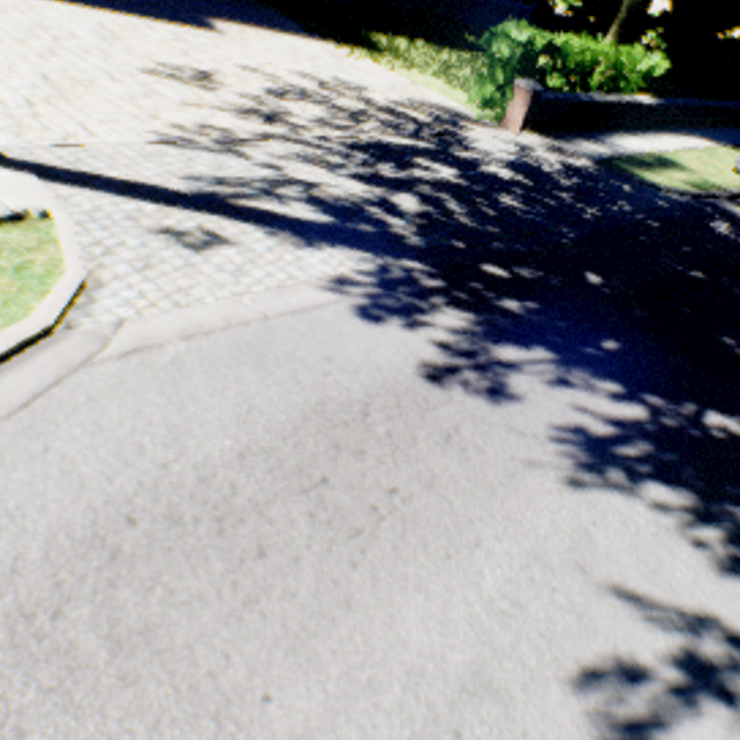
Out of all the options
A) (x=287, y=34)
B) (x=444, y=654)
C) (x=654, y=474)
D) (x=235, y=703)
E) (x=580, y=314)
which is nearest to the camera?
(x=235, y=703)

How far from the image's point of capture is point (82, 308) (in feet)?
22.2

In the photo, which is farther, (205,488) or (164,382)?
(164,382)

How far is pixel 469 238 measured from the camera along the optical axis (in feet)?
33.3

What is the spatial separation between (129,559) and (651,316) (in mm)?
6681

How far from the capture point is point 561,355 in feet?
27.0

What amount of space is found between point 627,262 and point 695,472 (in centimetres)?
469

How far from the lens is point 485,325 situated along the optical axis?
8.33m

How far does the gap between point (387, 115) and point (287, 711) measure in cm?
1133

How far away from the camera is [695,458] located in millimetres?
7249

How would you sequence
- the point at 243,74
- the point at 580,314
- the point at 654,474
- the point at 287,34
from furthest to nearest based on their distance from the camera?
the point at 287,34, the point at 243,74, the point at 580,314, the point at 654,474

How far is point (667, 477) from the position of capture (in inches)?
271

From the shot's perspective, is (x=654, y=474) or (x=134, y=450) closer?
(x=134, y=450)

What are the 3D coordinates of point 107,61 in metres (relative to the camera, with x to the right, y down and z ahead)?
(-3.56, -4.32, 12.21)

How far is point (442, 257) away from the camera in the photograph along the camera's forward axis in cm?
945

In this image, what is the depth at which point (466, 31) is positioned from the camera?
25.8 metres

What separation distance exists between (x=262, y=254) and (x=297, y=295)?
0.72 metres

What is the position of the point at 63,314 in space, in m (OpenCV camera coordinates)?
(-2.07, -0.46, 6.56)

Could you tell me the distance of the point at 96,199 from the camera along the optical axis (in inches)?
325

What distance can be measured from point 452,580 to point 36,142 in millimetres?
6412

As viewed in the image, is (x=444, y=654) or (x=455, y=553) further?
(x=455, y=553)

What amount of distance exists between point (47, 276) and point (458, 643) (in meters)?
4.01

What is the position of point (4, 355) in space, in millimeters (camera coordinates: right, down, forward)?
(-2215, -163, 5974)
